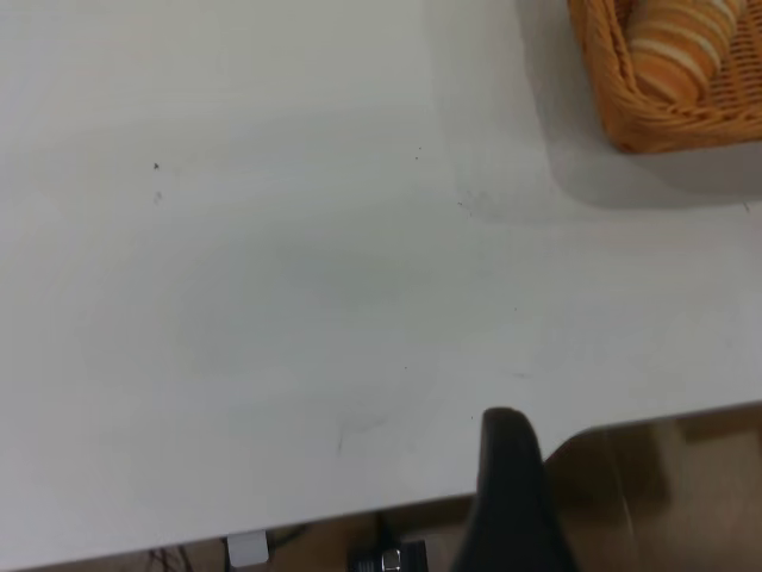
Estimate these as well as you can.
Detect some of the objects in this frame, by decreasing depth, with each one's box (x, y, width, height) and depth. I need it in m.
- orange wicker basket: [568, 0, 194, 153], 0.470 m
- striped bread roll: [626, 0, 121, 102], 0.434 m

